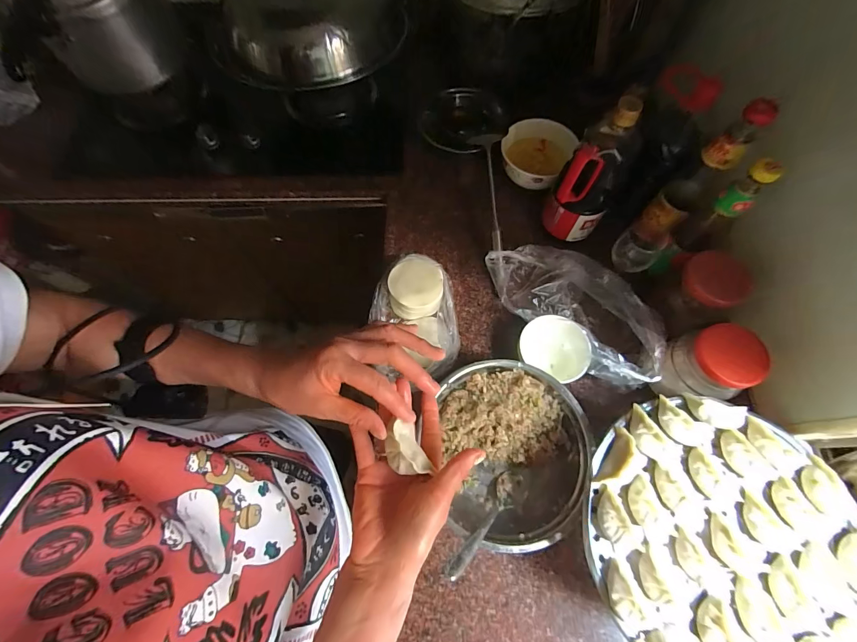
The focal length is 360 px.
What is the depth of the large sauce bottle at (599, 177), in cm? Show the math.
Edge pixels: (639, 96), (554, 238)
Real span ≈ 26.2 cm
Apparent span = √((639 − 554)² + (238 − 96)²) = 165 px
Depth = focal length × real span ÷ apparent span = 360 × 26.2 ÷ 165 = 57.2 cm
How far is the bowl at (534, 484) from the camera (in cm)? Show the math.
Edge pixels: (515, 360), (515, 554)
Real span ≈ 28.4 cm
Apparent span = 554 − 360 = 194 px
Depth = focal length × real span ÷ apparent span = 360 × 28.4 ÷ 194 = 52.7 cm
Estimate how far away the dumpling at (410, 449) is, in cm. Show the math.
Edge pixels: (396, 419), (420, 474)
Real span ≈ 5.5 cm
Apparent span = √((420 − 396)² + (474 − 419)²) = 60 px
Depth = focal length × real span ÷ apparent span = 360 × 5.5 ÷ 60 = 33.0 cm
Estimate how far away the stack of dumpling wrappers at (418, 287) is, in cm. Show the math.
Edge pixels: (415, 254), (415, 319)
Real span ≈ 11.3 cm
Apparent span = 319 − 254 = 65 px
Depth = focal length × real span ÷ apparent span = 360 × 11.3 ÷ 65 = 62.6 cm
